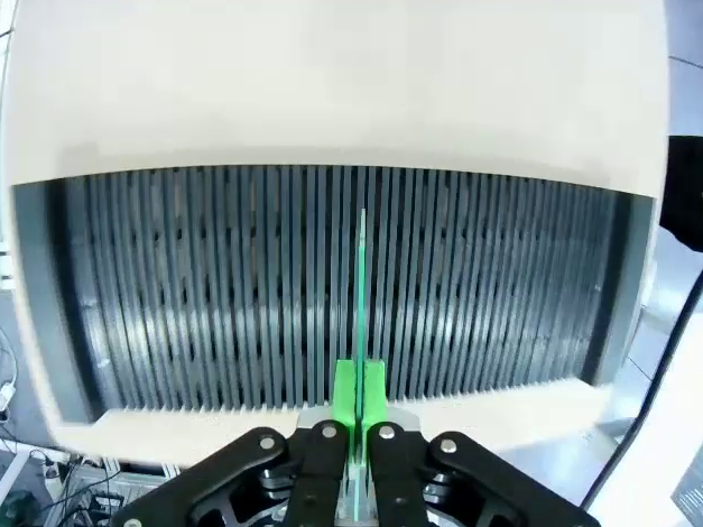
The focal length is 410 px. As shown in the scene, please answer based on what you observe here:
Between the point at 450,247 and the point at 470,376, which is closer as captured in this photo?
the point at 450,247

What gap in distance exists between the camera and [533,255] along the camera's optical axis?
29.0 centimetres

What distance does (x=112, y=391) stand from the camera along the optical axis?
0.833ft

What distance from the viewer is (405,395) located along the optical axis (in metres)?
0.30

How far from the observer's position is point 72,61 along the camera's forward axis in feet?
0.68

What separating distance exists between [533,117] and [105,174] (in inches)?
12.20

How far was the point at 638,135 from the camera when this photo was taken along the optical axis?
302 millimetres

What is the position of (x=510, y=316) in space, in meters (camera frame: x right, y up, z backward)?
(0.126, -0.042, -0.299)

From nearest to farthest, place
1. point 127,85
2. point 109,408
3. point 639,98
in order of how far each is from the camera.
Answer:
point 127,85 < point 109,408 < point 639,98

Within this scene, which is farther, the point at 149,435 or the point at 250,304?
the point at 149,435

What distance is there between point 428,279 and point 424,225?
3.9 cm

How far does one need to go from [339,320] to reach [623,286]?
242 millimetres

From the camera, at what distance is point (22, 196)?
0.19 metres

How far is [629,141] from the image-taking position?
0.30 metres

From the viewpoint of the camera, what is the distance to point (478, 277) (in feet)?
0.94

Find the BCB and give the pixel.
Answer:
[362,298]

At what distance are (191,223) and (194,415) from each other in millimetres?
159

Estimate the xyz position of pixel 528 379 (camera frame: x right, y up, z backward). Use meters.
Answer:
(0.156, -0.101, -0.321)
